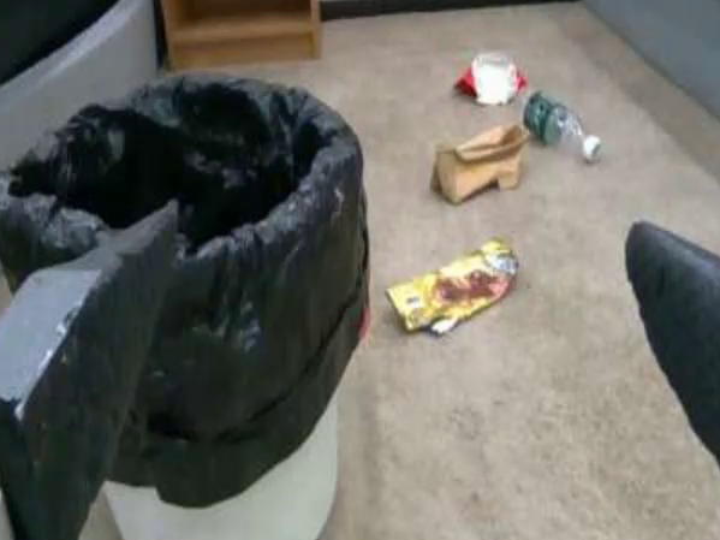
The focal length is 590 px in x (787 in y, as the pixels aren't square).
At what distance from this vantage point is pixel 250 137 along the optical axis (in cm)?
53.8

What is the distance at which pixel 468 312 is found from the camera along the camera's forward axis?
753 mm

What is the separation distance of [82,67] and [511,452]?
2.921 feet

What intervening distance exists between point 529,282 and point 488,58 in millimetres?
582

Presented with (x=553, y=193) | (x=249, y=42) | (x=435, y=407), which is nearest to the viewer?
(x=435, y=407)

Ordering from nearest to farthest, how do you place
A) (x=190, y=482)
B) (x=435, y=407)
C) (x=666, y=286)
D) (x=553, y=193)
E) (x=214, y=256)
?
(x=666, y=286), (x=214, y=256), (x=190, y=482), (x=435, y=407), (x=553, y=193)

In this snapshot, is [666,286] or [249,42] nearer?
[666,286]

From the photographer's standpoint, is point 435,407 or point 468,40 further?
point 468,40

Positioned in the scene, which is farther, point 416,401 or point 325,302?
point 416,401

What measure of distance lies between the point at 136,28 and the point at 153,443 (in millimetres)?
1086

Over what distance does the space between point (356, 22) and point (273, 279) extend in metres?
1.562

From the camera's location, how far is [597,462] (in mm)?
580

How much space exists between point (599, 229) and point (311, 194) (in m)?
0.639

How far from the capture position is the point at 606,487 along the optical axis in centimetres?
56.0

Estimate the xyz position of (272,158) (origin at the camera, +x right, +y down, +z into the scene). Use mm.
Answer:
(-79, -77, 532)

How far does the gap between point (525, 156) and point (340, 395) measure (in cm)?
58.1

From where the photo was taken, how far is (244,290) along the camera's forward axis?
34.7 cm

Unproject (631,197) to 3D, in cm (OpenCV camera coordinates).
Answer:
(44.0, -8.8, 94.4)

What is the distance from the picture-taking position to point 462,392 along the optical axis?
660 millimetres

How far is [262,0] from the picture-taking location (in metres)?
1.744

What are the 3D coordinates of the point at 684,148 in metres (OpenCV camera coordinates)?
(0.593, -0.166, 1.061)

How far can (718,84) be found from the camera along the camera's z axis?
1121 millimetres

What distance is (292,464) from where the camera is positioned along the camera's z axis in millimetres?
452
